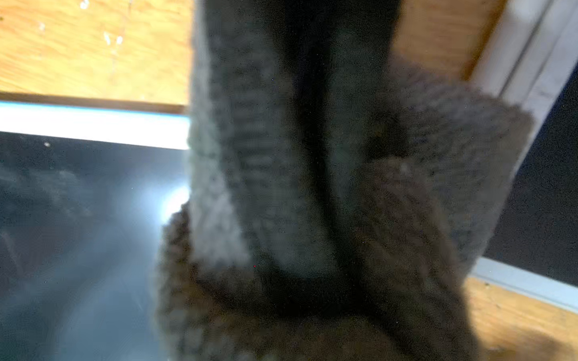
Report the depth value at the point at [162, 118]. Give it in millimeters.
93

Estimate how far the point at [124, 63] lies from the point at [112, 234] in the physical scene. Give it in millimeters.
67

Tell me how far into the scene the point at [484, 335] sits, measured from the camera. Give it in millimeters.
107

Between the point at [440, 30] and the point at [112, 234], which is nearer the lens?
point at [440, 30]

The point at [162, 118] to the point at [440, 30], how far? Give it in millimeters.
92

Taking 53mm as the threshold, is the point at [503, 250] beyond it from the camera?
yes

